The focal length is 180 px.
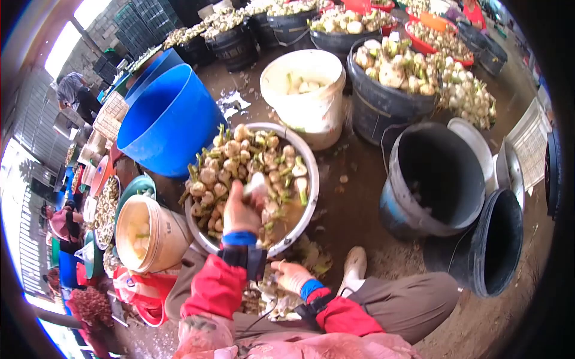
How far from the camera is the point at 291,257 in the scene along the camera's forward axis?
628 millimetres

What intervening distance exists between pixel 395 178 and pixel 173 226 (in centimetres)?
74.4

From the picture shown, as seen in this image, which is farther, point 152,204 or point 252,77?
point 252,77

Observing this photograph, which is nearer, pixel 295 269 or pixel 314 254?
pixel 295 269

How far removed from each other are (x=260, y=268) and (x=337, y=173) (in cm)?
58.6

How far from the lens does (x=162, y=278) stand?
0.494 meters

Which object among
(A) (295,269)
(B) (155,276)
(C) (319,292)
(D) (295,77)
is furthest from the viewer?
(D) (295,77)

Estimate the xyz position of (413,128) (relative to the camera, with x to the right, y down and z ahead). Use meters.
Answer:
(0.369, -0.129, 0.397)

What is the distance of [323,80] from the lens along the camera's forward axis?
78.0cm

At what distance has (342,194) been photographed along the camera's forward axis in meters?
0.738

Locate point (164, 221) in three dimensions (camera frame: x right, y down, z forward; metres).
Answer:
(-0.419, 0.168, 0.556)

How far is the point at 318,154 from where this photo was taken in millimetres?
853

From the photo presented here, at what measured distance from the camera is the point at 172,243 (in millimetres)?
561

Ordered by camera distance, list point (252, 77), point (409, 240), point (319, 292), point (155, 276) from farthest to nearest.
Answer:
point (252, 77) > point (409, 240) > point (155, 276) > point (319, 292)

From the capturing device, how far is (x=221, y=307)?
25.7 centimetres

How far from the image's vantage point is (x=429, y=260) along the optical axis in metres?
0.457

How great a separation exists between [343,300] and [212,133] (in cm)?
84.0

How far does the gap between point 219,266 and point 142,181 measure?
1060mm

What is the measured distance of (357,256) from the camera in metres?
0.569

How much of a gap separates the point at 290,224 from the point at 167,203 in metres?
0.883

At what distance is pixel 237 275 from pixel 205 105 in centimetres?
75.4

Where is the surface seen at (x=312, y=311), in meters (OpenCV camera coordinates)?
(0.077, 0.321, 0.339)

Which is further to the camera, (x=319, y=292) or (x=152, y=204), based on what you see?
(x=152, y=204)
